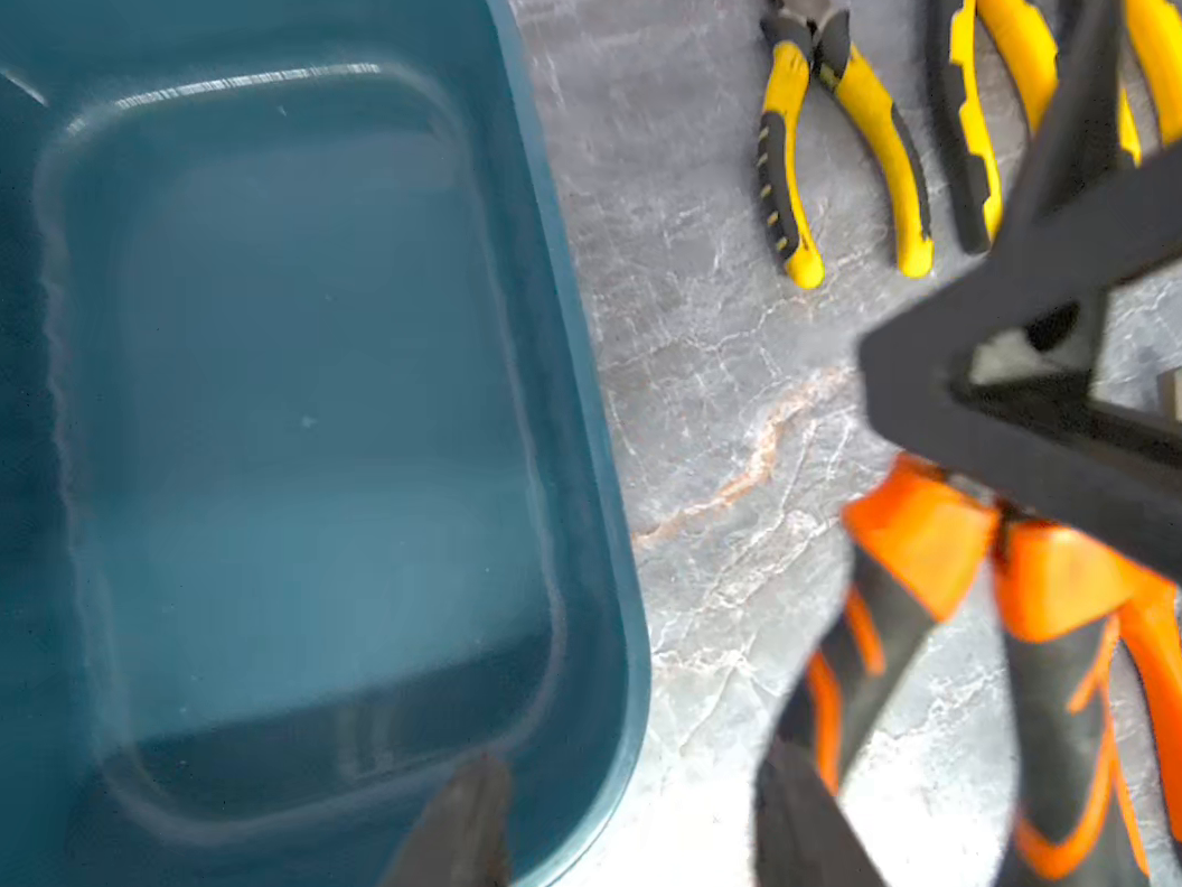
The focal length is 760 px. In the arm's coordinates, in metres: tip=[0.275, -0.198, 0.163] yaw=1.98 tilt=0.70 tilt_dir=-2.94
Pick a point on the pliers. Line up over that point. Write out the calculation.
Pliers: at (803, 27)
Spot straight below the gripper: (538, 644)
Offset right in the picture: about 0.091 m
Offset up in the picture: about 0.199 m
Picture right, in the arm's axes = (cos(yaw), sin(yaw)) = (cos(1.98), sin(1.98)) = (-0.398, 0.917)
Picture up, in the arm's axes = (-sin(yaw), cos(yaw)) = (-0.917, -0.398)
Move = offset right * picture right + offset up * picture up = 0.091 * (-0.398, 0.917) + 0.199 * (-0.917, -0.398) = (-0.219, 0.004) m
New position = tip + move = (0.275, -0.198) + (-0.219, 0.004) = (0.056, -0.194) m
Distance to move = sqrt((-0.219)^2 + 0.004^2) = 0.219 m
Already lined up (within 0.02 m)? 0.219 >= 0.02, so no
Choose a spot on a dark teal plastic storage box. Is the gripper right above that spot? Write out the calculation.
Dark teal plastic storage box: at (236, 563)
Spot straight below the gripper: (538, 644)
Offset right in the picture: about -0.091 m
Offset up in the picture: about 0.023 m
Picture right, in the arm's axes = (cos(yaw), sin(yaw)) = (cos(1.98), sin(1.98)) = (-0.398, 0.917)
Picture up, in the arm's axes = (-sin(yaw), cos(yaw)) = (-0.917, -0.398)
Move = offset right * picture right + offset up * picture up = -0.091 * (-0.398, 0.917) + 0.023 * (-0.917, -0.398) = (0.015, -0.093) m
New position = tip + move = (0.275, -0.198) + (0.015, -0.093) = (0.290, -0.291) m
Distance to move = sqrt(0.015^2 + (-0.093)^2) = 0.094 m
Lined up (within 0.02 m)? 0.094 >= 0.02, so no
